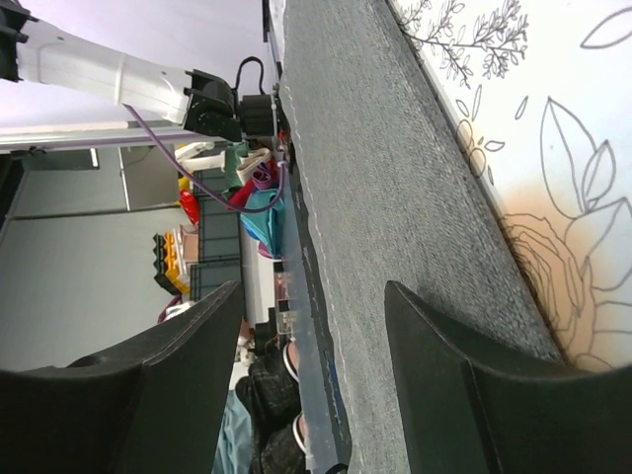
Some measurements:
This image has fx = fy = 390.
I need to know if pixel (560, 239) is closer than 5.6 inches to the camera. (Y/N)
Y

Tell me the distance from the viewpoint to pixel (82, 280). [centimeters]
around 280.5 centimeters

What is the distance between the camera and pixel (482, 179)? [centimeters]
around 10.8 centimeters

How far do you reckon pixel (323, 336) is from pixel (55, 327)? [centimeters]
around 289.1 centimeters

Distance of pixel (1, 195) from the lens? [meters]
around 3.028 meters

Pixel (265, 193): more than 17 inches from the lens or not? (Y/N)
Y

